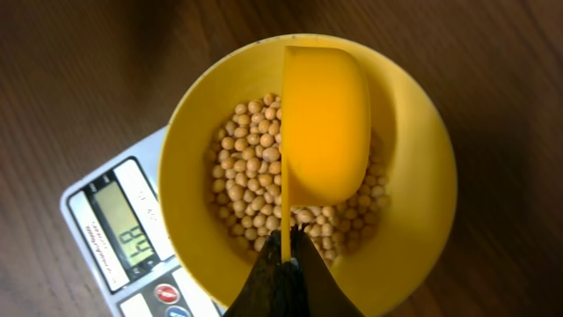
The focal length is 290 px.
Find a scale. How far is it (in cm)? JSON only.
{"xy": [110, 207], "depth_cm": 17.4}
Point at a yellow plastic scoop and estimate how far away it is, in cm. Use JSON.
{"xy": [327, 118], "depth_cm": 9.1}
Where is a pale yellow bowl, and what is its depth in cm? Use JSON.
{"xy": [380, 274], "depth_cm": 12.0}
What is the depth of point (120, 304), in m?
0.171
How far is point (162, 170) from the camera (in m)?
0.114
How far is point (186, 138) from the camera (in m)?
0.123
